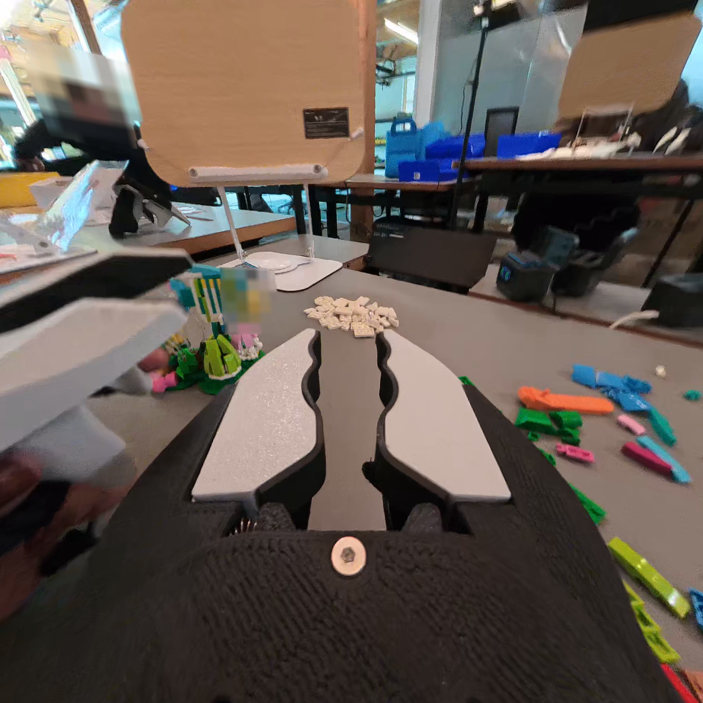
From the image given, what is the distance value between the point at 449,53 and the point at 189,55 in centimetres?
394.9

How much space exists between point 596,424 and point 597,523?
0.311 feet

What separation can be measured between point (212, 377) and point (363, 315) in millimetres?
200

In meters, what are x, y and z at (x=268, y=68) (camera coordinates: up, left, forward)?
(0.415, 0.121, 0.432)

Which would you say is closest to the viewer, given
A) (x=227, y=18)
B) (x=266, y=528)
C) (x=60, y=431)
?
(x=266, y=528)

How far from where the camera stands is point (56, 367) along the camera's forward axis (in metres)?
0.067

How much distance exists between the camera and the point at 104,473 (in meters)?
0.096

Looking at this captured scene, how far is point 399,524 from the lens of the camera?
17.5 centimetres

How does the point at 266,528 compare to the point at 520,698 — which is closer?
the point at 520,698

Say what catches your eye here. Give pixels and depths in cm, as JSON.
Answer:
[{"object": "grey tabletop", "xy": [475, 353], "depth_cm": 32.4}, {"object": "white stand", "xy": [311, 274], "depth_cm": 53.7}]

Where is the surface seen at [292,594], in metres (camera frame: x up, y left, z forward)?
(-0.037, 0.009, 0.045)

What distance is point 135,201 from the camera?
652 millimetres

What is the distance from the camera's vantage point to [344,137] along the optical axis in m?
0.462

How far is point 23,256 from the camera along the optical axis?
0.480 meters

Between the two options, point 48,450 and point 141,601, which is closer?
point 141,601

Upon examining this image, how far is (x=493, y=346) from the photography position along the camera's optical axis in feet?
1.094

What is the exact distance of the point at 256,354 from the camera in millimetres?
297

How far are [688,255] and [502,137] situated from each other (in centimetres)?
243.8
